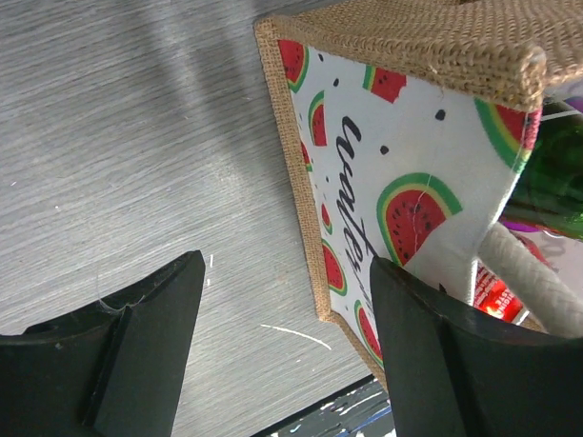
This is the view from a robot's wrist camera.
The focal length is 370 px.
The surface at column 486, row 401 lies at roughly 64 mm from the camera.
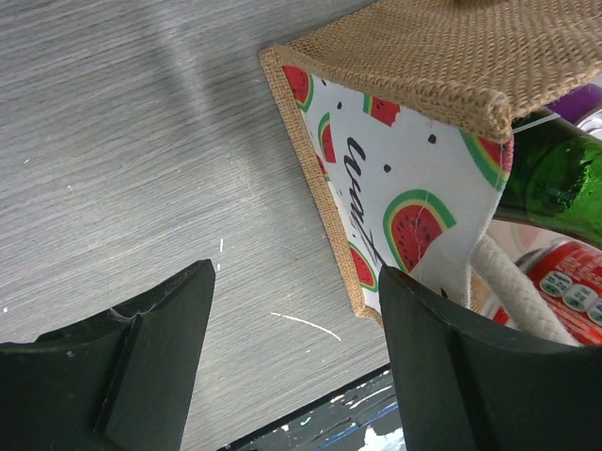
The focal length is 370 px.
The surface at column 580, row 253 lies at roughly 140 mm from the camera.
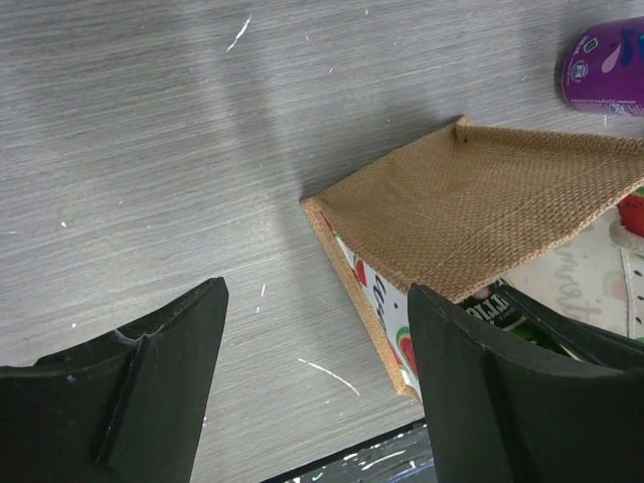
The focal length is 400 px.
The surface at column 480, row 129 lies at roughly 253 mm from the camera.
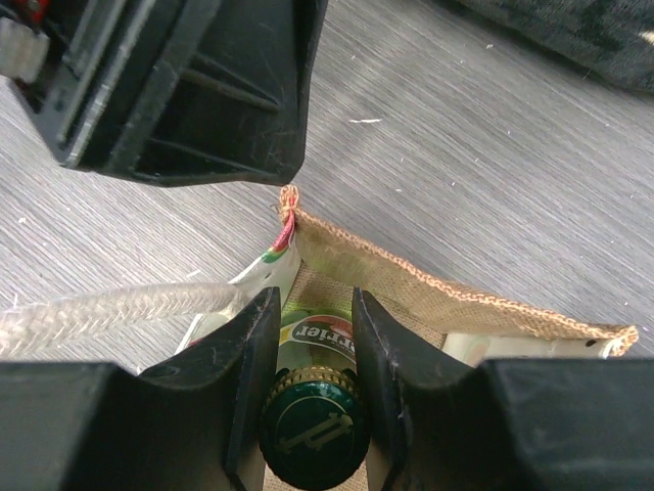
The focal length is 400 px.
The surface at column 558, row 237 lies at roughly 298 mm from the camera.
